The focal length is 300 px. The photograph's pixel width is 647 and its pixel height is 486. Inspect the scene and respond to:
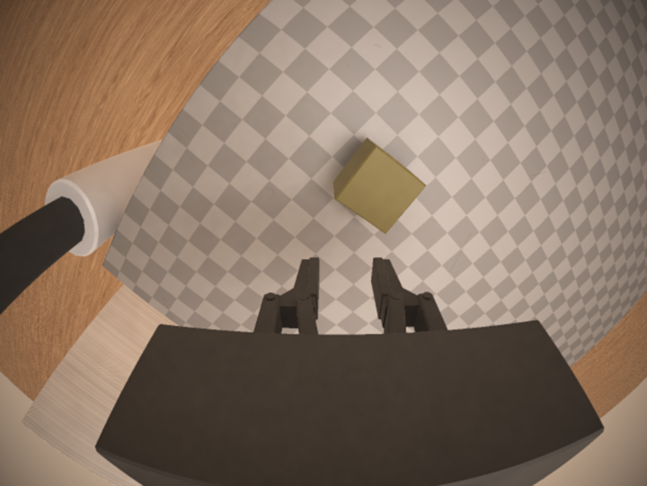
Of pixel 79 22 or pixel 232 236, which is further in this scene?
pixel 79 22

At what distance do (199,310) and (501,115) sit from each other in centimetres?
35.6

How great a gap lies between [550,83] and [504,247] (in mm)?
171

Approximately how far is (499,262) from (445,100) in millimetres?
172

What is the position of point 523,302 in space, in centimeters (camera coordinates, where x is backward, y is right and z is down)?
(-29.6, 24.2, 7.2)

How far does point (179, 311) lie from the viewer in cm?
30.3

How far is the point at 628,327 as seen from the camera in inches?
49.85

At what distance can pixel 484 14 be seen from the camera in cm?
16.5

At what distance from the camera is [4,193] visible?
2.838 ft

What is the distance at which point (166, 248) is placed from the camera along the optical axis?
266 millimetres

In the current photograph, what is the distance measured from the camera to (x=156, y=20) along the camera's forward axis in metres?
0.630

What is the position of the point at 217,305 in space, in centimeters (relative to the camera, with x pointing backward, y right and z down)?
(-29.7, -11.3, 6.7)

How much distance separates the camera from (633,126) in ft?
0.617

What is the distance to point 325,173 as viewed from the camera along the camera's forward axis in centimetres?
23.3

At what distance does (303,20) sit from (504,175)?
8.45 inches

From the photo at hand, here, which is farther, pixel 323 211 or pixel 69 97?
pixel 69 97

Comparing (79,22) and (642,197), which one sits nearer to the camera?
(642,197)
